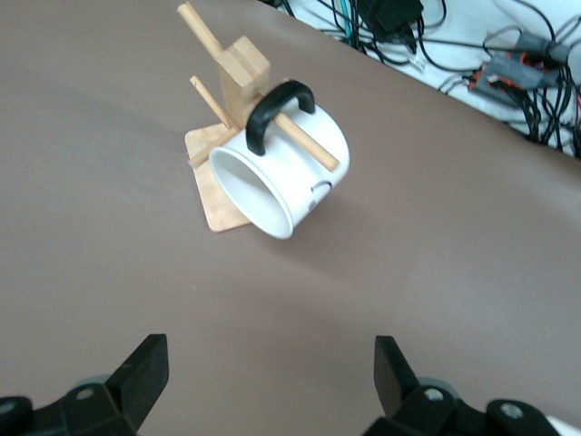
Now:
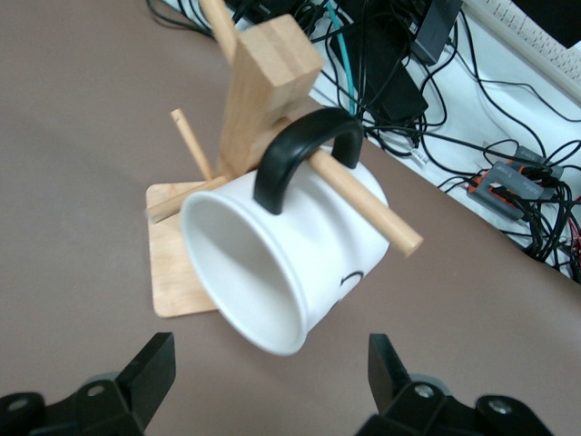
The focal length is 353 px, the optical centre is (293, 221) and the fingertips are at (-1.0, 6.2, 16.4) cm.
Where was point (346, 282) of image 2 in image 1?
[317, 189]
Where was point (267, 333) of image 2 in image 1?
[278, 228]
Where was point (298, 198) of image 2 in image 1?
[275, 142]
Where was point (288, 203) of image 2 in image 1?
[269, 146]
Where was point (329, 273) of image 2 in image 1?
[303, 186]
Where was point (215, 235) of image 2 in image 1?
[234, 171]
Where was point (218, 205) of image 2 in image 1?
[228, 155]
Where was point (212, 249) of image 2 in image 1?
[234, 180]
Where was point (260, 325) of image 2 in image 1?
[271, 224]
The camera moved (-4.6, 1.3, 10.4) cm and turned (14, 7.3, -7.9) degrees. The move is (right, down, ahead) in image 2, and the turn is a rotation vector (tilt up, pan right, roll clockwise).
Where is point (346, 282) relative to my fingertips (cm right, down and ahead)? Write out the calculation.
In image 1: (317, 189)
Lens distortion: small
Corrected for the turn = (317, 189) rotated by (-14, -7.3, 7.9) degrees = (270, 276)
Disparity in x = 270 - 346 = -76 px
Pixels from centre = 270 - 293 = -23 px
Depth = (focal length * move right - pixels from centre * move ahead) / disparity = (353 * (-4.6) - (-23) * 10.4) / (-76) = (-1623.8 - (-239.2)) / (-76) = -1384.6 / (-76) = 18.2 cm
Right of the camera = (x - centre x) * depth / focal length = (346 - 293) * 18.2 / 353 = 2.7 cm
Down from the camera = (y - centre y) * depth / focal length = (282 - 221) * 18.2 / 353 = 3.1 cm
From the fingertips = (right, down, depth) - fingertips = (2.7, 3.1, 18.2) - (-1.0, 6.2, 16.4) = (3.7, -3.1, 1.8) cm
Is that point where the fingertips would close? no
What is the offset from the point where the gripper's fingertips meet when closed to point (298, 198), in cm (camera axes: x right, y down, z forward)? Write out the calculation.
In image 1: (275, 142)
Lens distortion: small
Corrected for the turn = (275, 142) rotated by (-14, -7.3, 7.9) degrees = (235, 224)
Disparity in x = 235 - 298 = -63 px
Pixels from centre = 235 - 293 = -58 px
Depth = (focal length * move right - pixels from centre * move ahead) / disparity = (353 * (-4.6) - (-58) * 10.4) / (-63) = (-1623.8 - (-603.2)) / (-63) = -1020.6 / (-63) = 16.2 cm
Right of the camera = (x - centre x) * depth / focal length = (298 - 293) * 16.2 / 353 = 0.2 cm
Down from the camera = (y - centre y) * depth / focal length = (198 - 221) * 16.2 / 353 = -1.1 cm
From the fingertips = (right, down, depth) - fingertips = (0.2, -1.1, 16.2) - (-1.0, 6.2, 16.4) = (1.2, -7.3, -0.2) cm
Is that point where the fingertips would close? no
